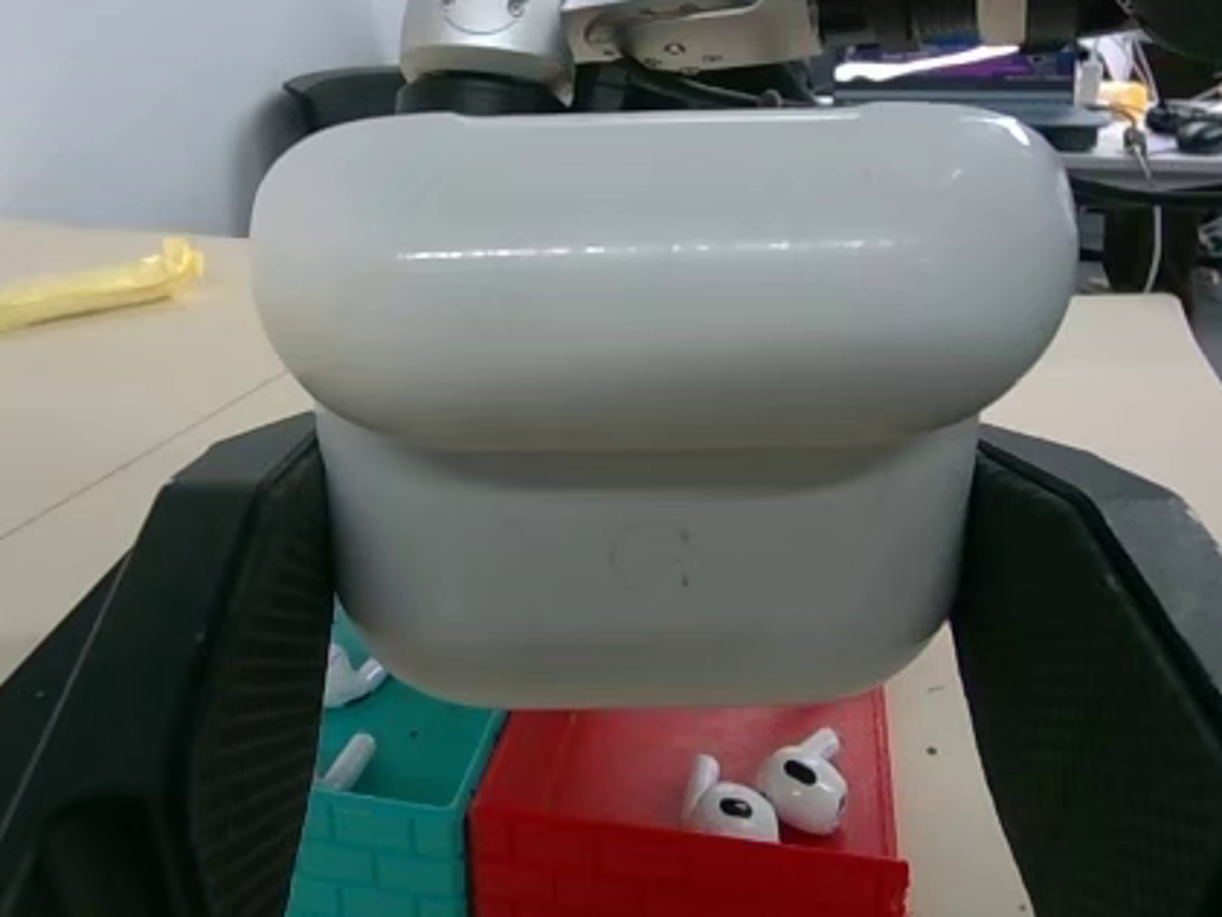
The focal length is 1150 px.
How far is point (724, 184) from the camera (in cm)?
7.5
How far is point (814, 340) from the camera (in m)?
0.073
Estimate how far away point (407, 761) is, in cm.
27.5
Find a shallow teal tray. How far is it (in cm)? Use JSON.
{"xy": [378, 877], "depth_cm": 21.7}
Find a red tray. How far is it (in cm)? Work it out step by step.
Position in the image: (599, 892)
Edges: (474, 890), (903, 865)
Size in pixels = √((903 − 474)² + (890 − 865)²) = 430 px
Physical size ≈ 7.8 cm
Distance from the camera = focal length × physical size ÷ size in pixels = 1150 × 7.8 ÷ 430 = 20.9 cm
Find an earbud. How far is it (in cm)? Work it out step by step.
Position in the image: (799, 782)
Edges: (791, 747), (830, 831)
Size in pixels = √((830 − 791)² + (831 − 747)²) = 93 px
Physical size ≈ 1.8 cm
Distance from the camera = focal length × physical size ÷ size in pixels = 1150 × 1.8 ÷ 93 = 22.3 cm
